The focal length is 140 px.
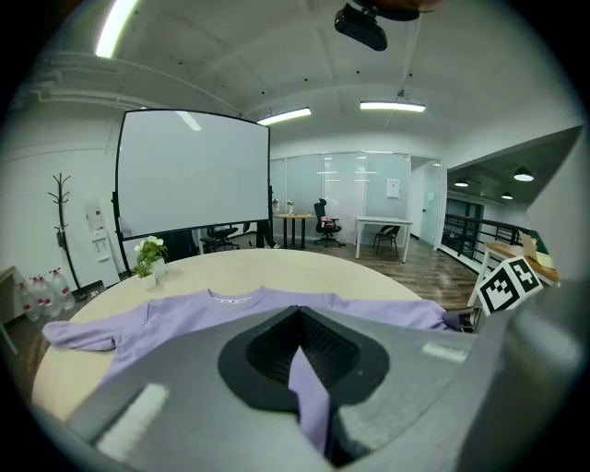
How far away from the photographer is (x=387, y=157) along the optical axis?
9.005 ft

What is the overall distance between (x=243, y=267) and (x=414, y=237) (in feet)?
16.904

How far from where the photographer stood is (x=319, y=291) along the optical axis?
357mm

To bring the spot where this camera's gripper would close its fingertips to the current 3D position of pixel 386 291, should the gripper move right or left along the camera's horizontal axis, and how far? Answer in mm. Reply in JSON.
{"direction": "right", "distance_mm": 240}

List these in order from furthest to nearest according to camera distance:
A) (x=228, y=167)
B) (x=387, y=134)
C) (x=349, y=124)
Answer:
1. (x=349, y=124)
2. (x=387, y=134)
3. (x=228, y=167)

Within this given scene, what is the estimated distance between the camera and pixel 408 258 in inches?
91.08

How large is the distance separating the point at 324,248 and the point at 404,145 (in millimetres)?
3266

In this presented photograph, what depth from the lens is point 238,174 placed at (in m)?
1.009

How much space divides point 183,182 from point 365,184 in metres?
3.523

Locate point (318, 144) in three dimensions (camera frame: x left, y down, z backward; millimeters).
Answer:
(-595, -2536, -3281)

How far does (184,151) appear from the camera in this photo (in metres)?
0.707

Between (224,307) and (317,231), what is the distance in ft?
10.444

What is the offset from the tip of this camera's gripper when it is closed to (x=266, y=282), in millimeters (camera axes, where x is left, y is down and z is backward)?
(96, 79, -295)

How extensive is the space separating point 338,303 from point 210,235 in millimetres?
2969

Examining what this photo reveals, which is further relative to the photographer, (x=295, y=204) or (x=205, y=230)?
(x=295, y=204)

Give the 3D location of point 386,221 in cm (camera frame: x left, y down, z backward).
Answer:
(-152.2, -29.0, -209.7)

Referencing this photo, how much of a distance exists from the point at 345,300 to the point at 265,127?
1.426 m

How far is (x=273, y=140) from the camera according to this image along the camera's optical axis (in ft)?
12.095

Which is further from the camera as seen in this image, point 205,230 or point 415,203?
point 415,203

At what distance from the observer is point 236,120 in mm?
866

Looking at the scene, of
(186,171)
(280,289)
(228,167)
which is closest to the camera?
(280,289)

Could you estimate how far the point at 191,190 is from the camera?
0.809m

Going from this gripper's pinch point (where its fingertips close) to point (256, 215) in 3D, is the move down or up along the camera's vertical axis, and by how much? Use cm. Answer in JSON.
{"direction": "up", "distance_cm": 26.3}

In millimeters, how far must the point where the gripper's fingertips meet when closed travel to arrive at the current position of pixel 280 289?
277

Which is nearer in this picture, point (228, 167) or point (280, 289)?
point (280, 289)

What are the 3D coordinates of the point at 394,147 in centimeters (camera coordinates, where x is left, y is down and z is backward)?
(-239.6, -225.6, -262.6)

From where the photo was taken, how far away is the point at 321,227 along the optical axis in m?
3.283
